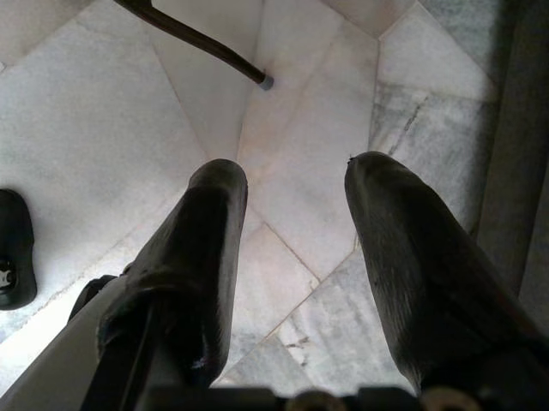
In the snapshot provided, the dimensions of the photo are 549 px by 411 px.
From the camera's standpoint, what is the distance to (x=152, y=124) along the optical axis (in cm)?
61.0

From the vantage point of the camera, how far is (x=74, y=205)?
0.59m

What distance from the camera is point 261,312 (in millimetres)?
668

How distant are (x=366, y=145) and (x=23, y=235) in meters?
0.63

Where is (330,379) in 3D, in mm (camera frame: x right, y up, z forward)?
(114, -371, 706)

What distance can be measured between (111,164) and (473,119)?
709mm

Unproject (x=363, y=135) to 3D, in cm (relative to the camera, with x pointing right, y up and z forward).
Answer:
(17.0, 12.5, 66.7)

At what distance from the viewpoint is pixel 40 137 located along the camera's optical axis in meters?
0.58

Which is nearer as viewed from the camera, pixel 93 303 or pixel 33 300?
pixel 93 303

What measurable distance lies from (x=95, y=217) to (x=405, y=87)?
2.058 feet

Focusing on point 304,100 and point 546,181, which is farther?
point 304,100

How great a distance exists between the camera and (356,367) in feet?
2.34

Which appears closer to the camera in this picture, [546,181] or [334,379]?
[546,181]

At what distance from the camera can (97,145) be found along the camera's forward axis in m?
0.60

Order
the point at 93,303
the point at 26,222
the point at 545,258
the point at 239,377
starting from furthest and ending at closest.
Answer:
the point at 239,377 → the point at 26,222 → the point at 545,258 → the point at 93,303

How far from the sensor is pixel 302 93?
0.66 meters

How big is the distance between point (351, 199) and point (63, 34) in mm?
672

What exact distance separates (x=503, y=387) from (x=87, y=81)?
0.68 m

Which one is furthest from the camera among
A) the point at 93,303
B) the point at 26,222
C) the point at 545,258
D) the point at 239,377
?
the point at 239,377

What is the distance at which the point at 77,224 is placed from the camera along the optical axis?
1.960 ft

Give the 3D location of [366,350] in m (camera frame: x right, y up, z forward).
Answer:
(0.189, -0.313, 0.712)

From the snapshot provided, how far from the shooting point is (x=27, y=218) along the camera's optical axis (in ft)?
1.90

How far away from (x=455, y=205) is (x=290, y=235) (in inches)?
13.90
